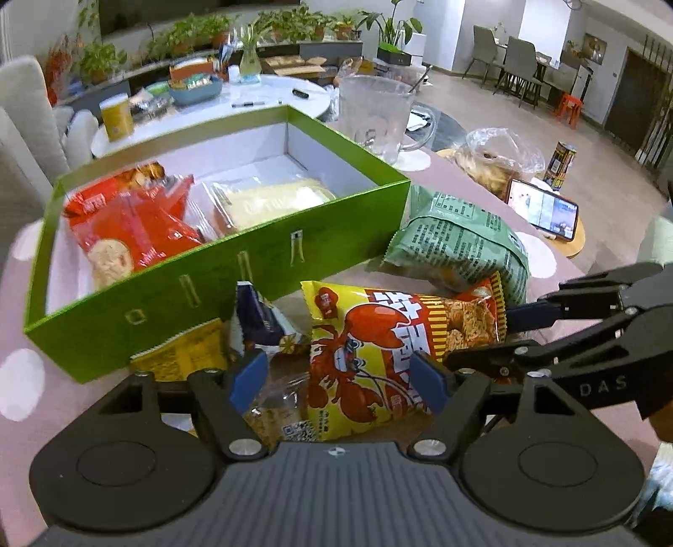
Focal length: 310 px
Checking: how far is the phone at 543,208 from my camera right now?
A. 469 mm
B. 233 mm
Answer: A.
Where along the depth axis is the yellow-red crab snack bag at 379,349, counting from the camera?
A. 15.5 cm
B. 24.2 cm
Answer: A.
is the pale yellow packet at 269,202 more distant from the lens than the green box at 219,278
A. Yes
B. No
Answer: A.
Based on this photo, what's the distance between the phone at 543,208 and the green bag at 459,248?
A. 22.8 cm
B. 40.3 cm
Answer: B.
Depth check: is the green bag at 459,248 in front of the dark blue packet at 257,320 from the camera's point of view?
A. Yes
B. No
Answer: B.
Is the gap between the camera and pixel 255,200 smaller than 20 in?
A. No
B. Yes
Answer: B.
